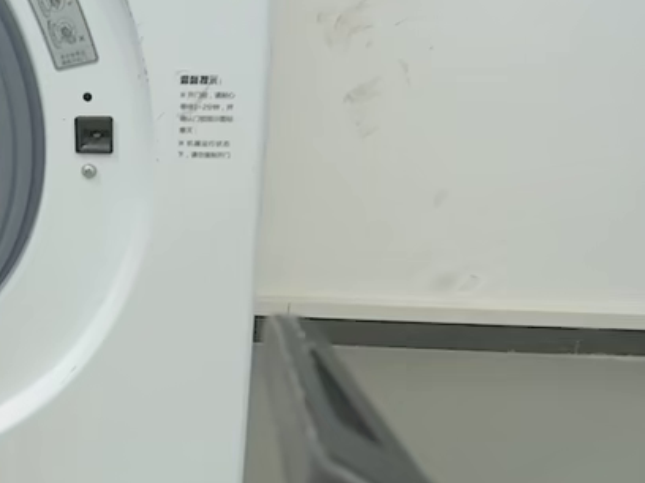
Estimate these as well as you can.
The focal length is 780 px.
- In three-dimensional space, how far apart are the surface at [328, 139] and the surface at [323, 259]?
- 173 mm
- Between the surface at [343, 213] and the surface at [361, 325], what's the distance?
- 176 mm
- How far does the surface at [554, 196] lie from the point of view of this shot?
- 1141 mm
- Looking at this photo, would you say the surface at [323, 259] is nearer to the camera than the surface at [198, 215]? (yes/no)
- No
